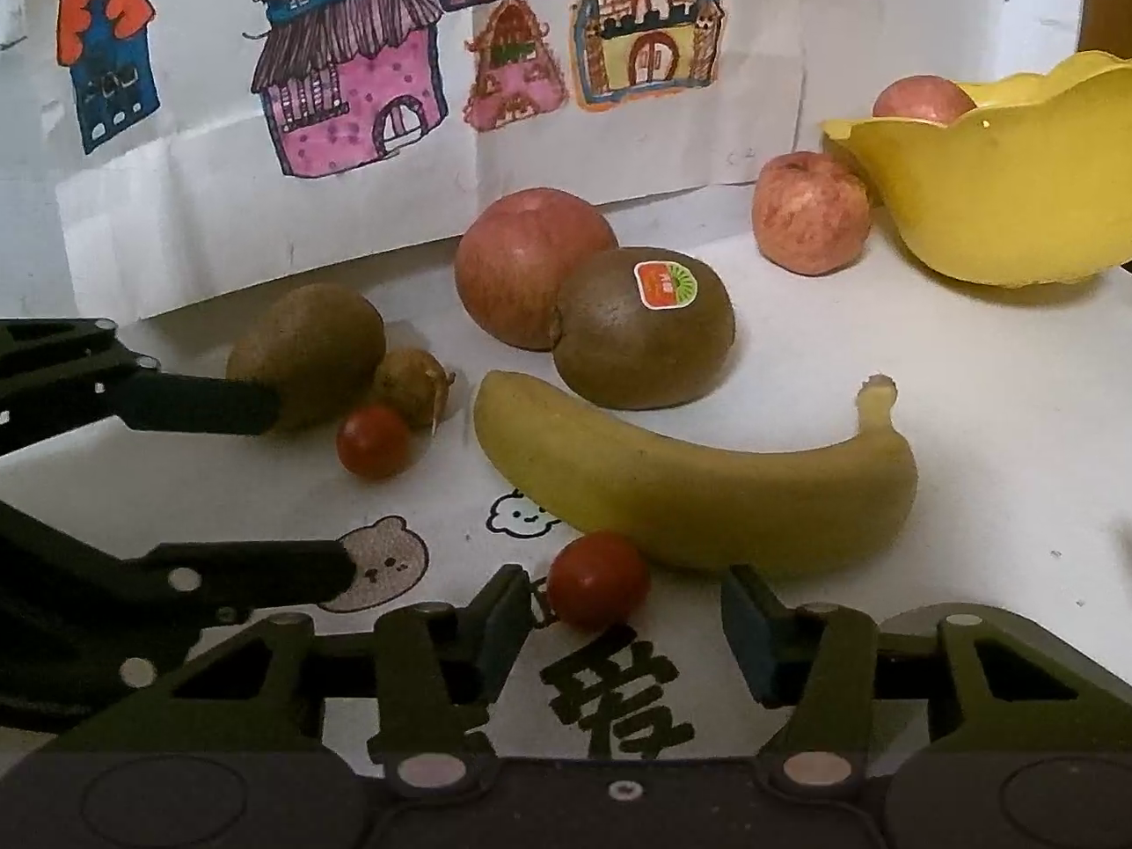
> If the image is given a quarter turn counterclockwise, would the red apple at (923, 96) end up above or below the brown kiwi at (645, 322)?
above
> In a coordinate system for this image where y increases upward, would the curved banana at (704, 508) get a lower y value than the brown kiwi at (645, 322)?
yes
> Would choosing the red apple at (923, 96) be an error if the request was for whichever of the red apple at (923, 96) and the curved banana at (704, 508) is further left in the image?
yes
